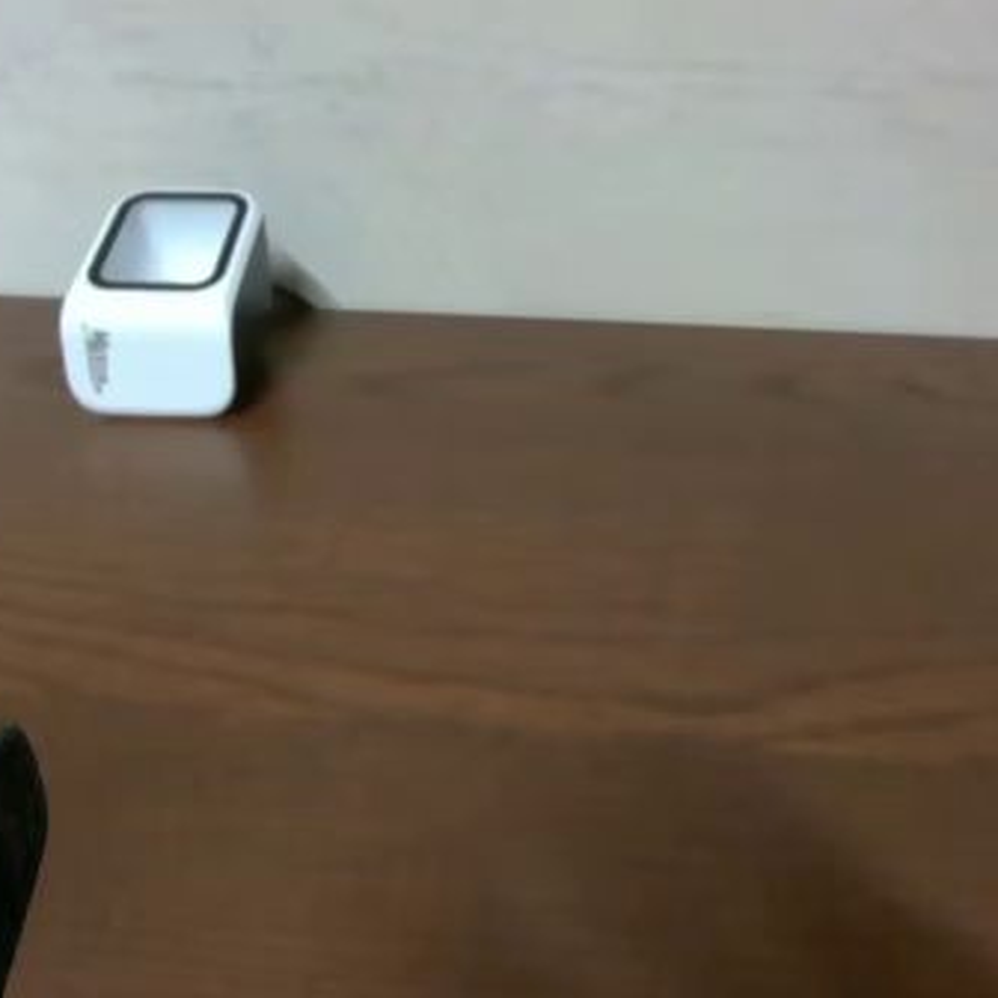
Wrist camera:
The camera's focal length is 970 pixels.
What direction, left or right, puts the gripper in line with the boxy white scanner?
left
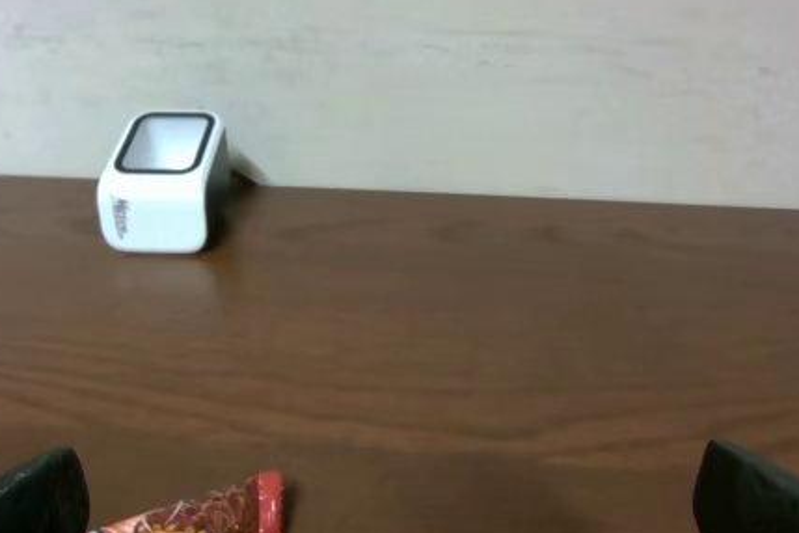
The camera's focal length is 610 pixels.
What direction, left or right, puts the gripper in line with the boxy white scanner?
left
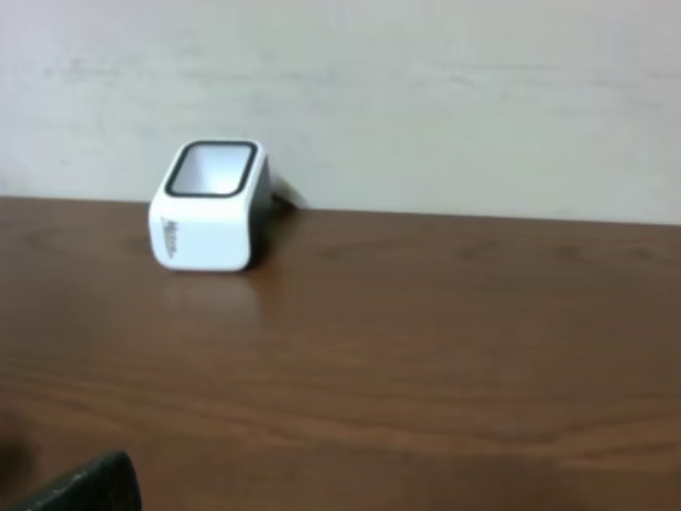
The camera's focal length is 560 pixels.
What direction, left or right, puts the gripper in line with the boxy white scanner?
left
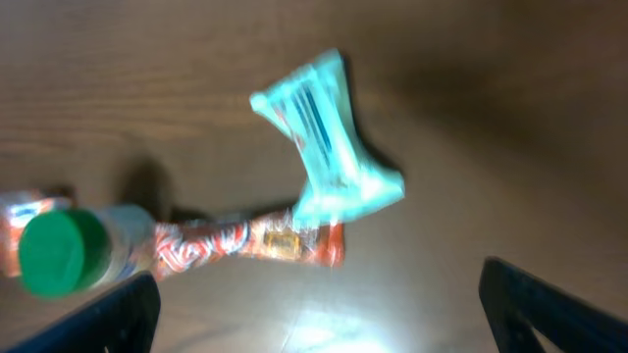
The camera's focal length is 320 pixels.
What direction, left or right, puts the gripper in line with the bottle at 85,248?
left
